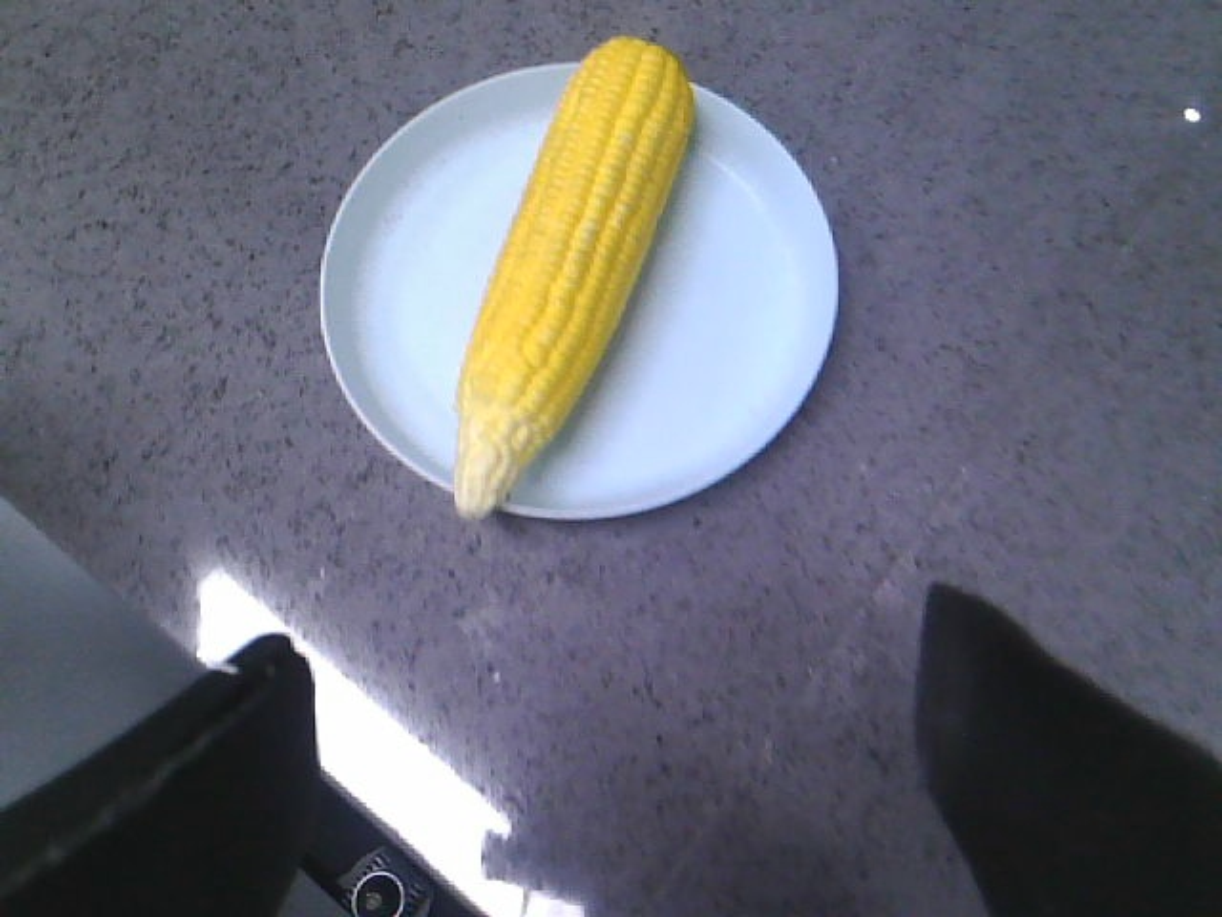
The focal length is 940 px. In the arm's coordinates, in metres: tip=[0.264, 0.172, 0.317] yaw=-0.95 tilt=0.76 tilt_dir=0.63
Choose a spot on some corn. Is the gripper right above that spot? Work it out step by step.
Corn: at (608, 161)
Where the gripper would land: (634, 782)
Offset right in the image: about -0.003 m
Offset up in the image: about 0.193 m
Image right, in the arm's axes = (cos(yaw), sin(yaw)) = (cos(-0.95), sin(-0.95)) = (0.582, -0.813)
Image up, in the arm's axes = (-sin(yaw), cos(yaw)) = (0.813, 0.582)
Move = offset right * image right + offset up * image up = -0.003 * (0.582, -0.813) + 0.193 * (0.813, 0.582) = (0.155, 0.115) m
Target = tip + move = (0.264, 0.172) + (0.155, 0.115) = (0.419, 0.287) m
Distance to move = sqrt(0.155^2 + 0.115^2) = 0.193 m
Lined up (within 0.02 m)? 0.193 >= 0.02, so no
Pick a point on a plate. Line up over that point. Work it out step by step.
Plate: at (718, 348)
Where the gripper would land: (634, 782)
Offset right in the image: about 0.035 m
Offset up in the image: about 0.148 m
Image right, in the arm's axes = (cos(yaw), sin(yaw)) = (cos(-0.95), sin(-0.95)) = (0.582, -0.813)
Image up, in the arm's axes = (-sin(yaw), cos(yaw)) = (0.813, 0.582)
Move = offset right * image right + offset up * image up = 0.035 * (0.582, -0.813) + 0.148 * (0.813, 0.582) = (0.141, 0.058) m
Target = tip + move = (0.264, 0.172) + (0.141, 0.058) = (0.405, 0.230) m
Distance to move = sqrt(0.141^2 + 0.058^2) = 0.152 m
Lined up before the move (within 0.02 m)? 0.152 >= 0.02, so no
